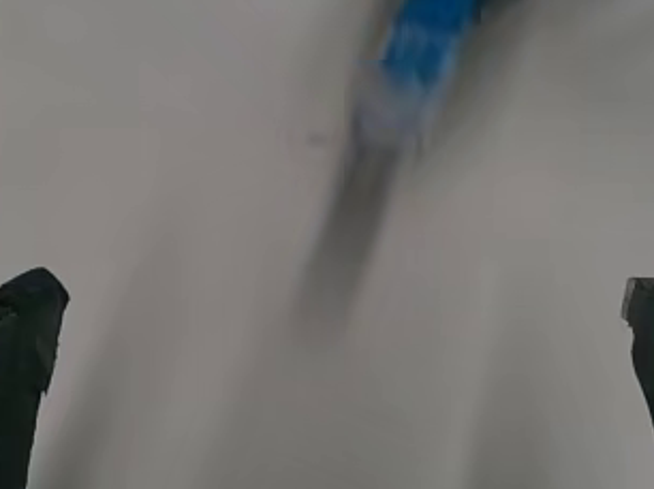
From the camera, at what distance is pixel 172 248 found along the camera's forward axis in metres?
0.184

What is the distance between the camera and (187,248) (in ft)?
0.604

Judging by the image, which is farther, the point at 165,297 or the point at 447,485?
the point at 165,297

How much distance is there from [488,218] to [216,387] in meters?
0.070

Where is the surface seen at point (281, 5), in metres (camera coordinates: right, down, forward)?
(-0.013, -0.066, 0.230)

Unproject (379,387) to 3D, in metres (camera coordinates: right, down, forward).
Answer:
(0.010, 0.028, 0.166)

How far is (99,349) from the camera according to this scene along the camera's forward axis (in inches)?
6.69

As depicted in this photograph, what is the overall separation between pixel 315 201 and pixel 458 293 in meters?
0.039

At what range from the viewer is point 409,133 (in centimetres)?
13.9

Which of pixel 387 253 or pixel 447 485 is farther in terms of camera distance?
pixel 387 253

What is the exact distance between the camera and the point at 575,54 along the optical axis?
0.218 metres

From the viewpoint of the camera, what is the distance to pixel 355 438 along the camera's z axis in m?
0.160

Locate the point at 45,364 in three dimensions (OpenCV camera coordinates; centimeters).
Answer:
(-3.3, 1.4, 9.6)

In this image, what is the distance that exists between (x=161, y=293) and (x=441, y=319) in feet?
0.192

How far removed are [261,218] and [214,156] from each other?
22 millimetres

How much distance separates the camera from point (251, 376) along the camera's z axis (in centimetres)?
16.7

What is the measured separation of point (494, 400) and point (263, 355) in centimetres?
4.6

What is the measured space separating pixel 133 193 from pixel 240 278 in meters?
0.035

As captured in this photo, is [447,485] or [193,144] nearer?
[447,485]

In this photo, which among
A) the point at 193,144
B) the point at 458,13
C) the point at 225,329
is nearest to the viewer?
the point at 458,13

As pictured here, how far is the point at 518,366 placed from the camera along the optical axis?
6.58 inches

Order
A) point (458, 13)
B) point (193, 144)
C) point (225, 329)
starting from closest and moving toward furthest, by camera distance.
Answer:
point (458, 13), point (225, 329), point (193, 144)

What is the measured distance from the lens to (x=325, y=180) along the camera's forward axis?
7.67 inches
